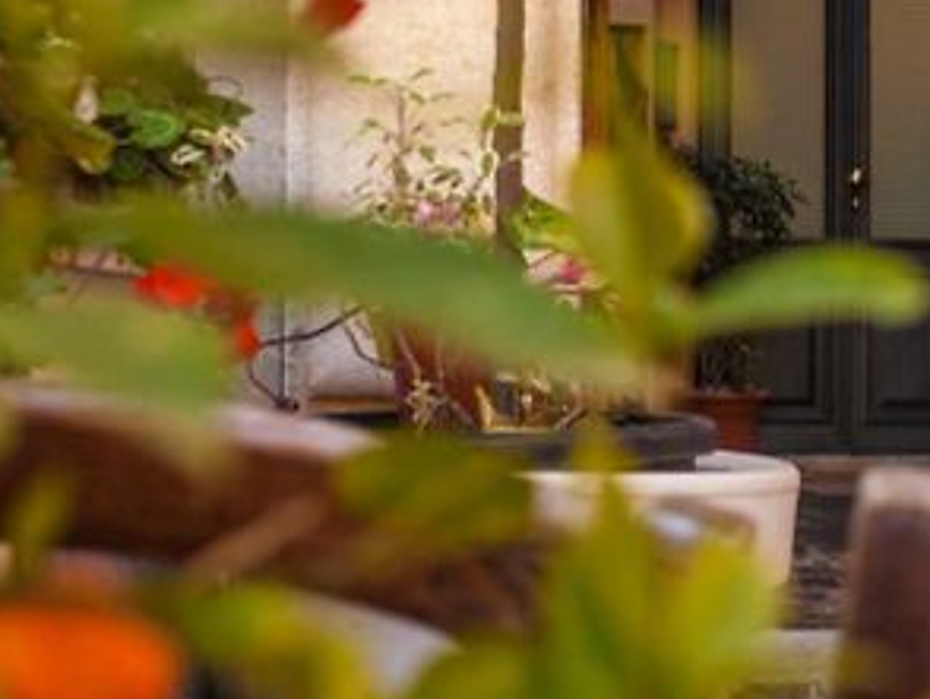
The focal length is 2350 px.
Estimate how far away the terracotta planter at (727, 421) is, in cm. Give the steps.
Opposite edges: (686, 405), (764, 405)
Real size ~ 25.4 cm
Size in the image = 764 - 686 = 78 px
Depth = focal length * real size / size in the image = 2350 * 25.4 / 78 = 765.3 cm
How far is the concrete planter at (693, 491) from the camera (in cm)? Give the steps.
Opposite edges: (529, 477), (793, 553)
Real size ~ 25.3 cm
Size in the image = sqrt((793 - 529)**2 + (553 - 477)**2) = 275 px
Depth = focal length * real size / size in the image = 2350 * 25.3 / 275 = 216.2 cm
